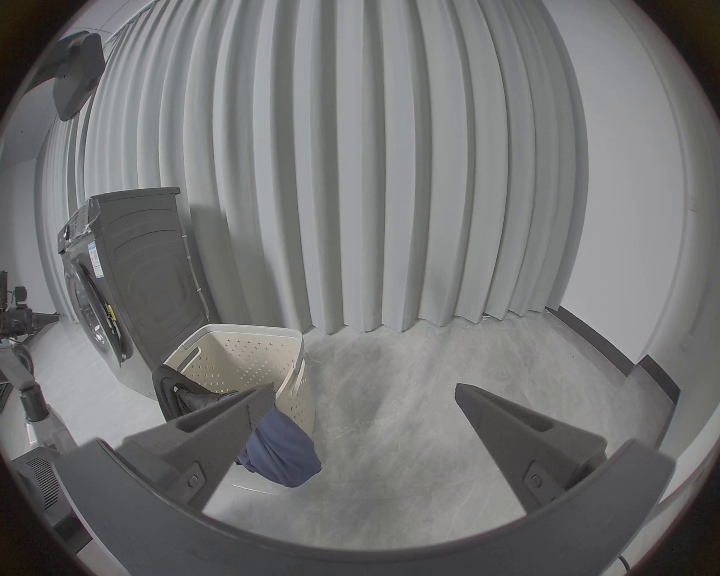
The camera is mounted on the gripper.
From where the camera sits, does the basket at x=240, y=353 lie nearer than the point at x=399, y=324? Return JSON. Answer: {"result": true}
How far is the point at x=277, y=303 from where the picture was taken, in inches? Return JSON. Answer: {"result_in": 40.0}
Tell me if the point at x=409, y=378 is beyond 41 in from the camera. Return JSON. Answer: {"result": false}
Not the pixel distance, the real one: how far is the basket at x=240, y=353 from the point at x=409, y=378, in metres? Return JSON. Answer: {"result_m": 0.657}
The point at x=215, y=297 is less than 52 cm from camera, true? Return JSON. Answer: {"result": false}
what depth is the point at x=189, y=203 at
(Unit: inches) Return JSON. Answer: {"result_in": 27.4}
